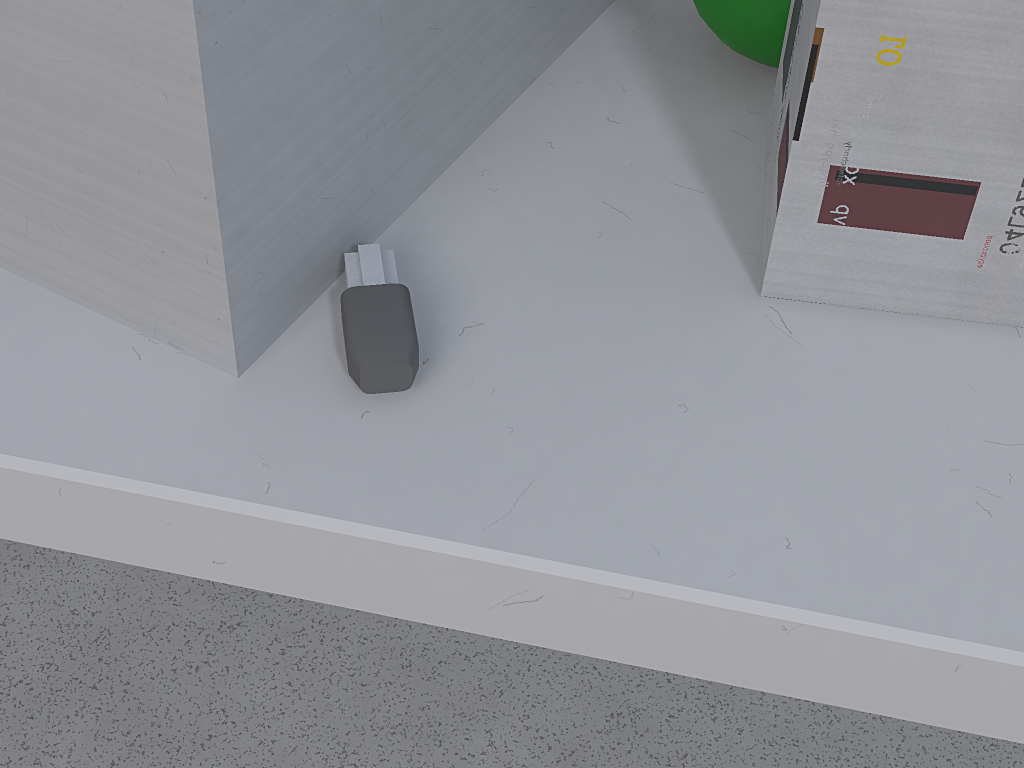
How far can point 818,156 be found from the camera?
0.354 m

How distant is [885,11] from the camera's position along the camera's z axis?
327 mm

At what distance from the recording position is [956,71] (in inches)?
13.16

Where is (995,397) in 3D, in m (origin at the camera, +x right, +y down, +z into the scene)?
(0.111, 0.003, 0.366)

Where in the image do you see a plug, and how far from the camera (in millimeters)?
[378, 323], 357 millimeters

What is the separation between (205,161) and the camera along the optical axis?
1.042 ft

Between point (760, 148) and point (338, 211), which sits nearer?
point (338, 211)

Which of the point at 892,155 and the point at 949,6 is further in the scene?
the point at 892,155

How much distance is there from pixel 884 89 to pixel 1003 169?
0.034m

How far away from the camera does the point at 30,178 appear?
13.90 inches

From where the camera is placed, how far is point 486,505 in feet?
1.107

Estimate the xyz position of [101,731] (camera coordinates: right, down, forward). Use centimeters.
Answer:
(-28.6, 24.3, 111.0)

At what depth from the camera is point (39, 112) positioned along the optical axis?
1.102 ft

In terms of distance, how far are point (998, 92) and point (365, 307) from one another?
0.145m

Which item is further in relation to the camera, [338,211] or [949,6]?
[338,211]

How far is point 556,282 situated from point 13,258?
130 mm

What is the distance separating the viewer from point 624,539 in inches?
13.08

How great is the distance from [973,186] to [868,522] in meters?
0.080
